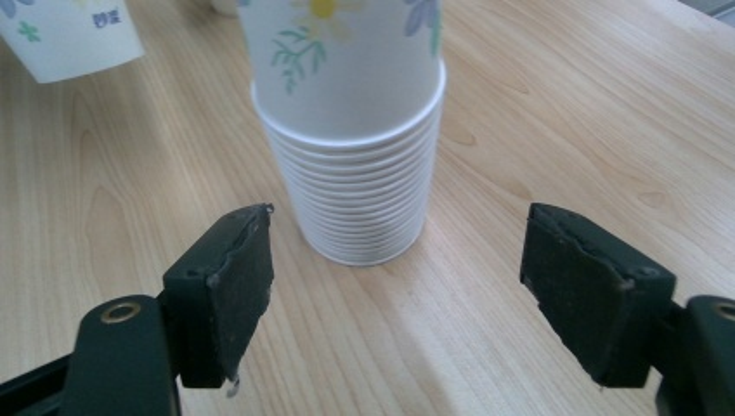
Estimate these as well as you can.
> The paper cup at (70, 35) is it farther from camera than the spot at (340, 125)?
yes
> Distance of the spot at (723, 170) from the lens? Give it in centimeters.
~22.4 cm
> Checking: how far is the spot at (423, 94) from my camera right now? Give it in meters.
~0.123 m
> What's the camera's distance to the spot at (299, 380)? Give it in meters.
~0.172 m
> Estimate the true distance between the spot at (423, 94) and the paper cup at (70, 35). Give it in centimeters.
~17.3 cm
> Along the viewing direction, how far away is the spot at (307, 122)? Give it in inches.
~4.7 in
